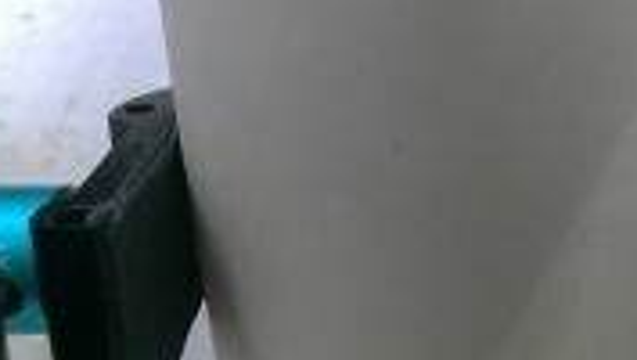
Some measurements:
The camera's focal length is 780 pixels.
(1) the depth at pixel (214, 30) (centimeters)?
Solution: Pixel (214, 30) sits about 6.7 cm away.
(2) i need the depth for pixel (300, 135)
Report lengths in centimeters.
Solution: Pixel (300, 135) sits about 6.5 cm away.
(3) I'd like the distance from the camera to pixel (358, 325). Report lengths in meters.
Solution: 0.072 m or so.
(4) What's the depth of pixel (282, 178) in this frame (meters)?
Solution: The depth is 0.069 m.
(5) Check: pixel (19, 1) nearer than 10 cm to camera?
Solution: no
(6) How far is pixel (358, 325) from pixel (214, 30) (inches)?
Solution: Somewhere around 1.2 in.
